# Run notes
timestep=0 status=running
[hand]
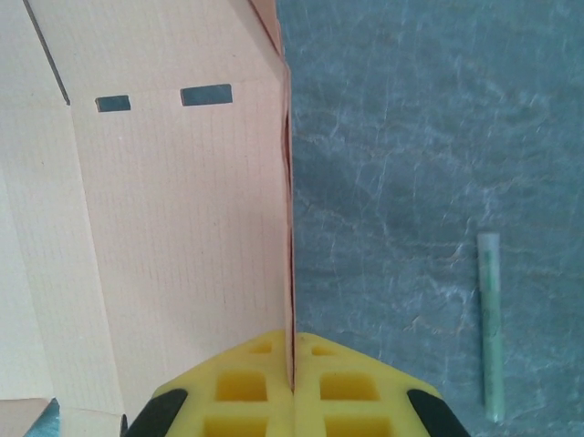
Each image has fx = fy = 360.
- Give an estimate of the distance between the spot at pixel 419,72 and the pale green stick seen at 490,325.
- ~0.179m
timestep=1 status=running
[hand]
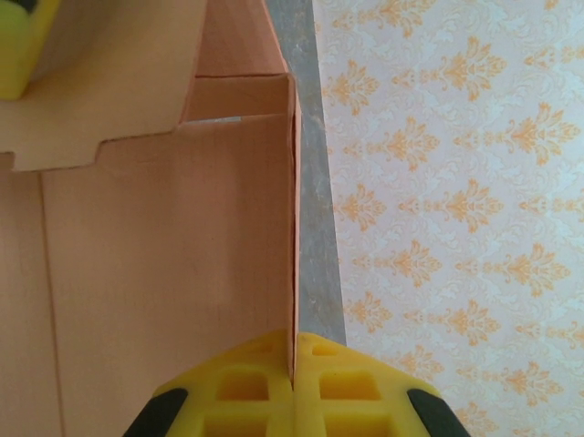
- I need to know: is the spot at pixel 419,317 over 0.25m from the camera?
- Yes
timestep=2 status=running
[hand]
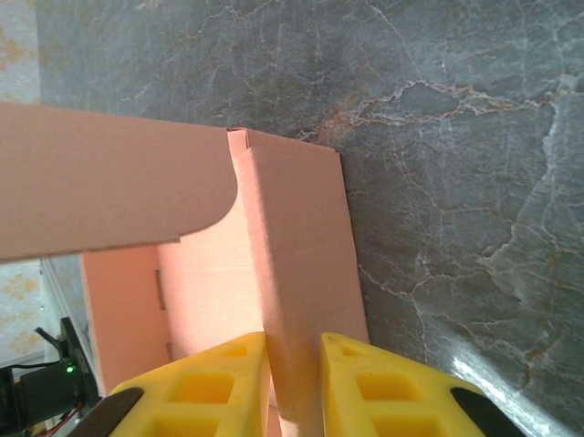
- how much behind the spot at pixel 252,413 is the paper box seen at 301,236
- 0.034m more distance.
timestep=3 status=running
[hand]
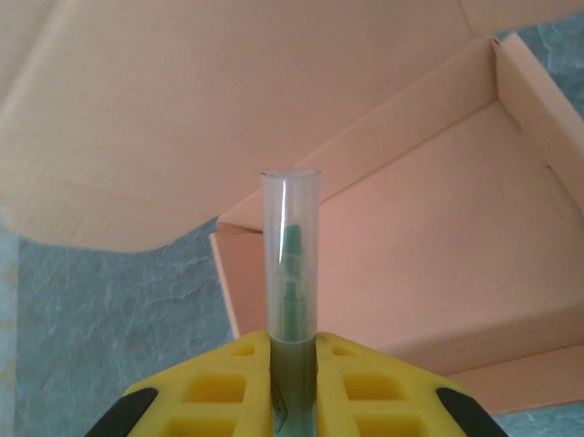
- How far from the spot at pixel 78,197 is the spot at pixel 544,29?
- Approximately 0.199m.
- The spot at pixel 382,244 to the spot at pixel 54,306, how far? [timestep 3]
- roughly 0.397m
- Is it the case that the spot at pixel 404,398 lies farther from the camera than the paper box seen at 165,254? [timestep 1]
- No
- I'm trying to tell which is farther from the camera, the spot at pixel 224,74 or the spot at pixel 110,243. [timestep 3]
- Farther: the spot at pixel 110,243
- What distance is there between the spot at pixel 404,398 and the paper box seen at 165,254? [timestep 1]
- approx 0.074m
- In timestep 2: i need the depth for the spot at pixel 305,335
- 0.092m from the camera.
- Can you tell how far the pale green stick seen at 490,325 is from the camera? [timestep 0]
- It's 0.229m away.
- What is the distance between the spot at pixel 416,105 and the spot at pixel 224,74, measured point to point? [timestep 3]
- Looks like 0.080m.
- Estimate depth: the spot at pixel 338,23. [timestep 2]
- 0.113m.
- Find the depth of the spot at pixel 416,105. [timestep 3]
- Estimated at 0.144m.
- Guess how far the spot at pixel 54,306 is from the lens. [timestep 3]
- That's 0.399m.
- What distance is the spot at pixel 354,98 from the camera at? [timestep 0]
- Roughly 0.242m from the viewpoint.
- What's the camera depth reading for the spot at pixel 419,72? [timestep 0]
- Estimated at 0.251m.
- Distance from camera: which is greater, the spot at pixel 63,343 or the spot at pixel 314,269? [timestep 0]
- The spot at pixel 314,269, by depth.
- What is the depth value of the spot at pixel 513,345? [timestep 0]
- Looks like 0.239m.
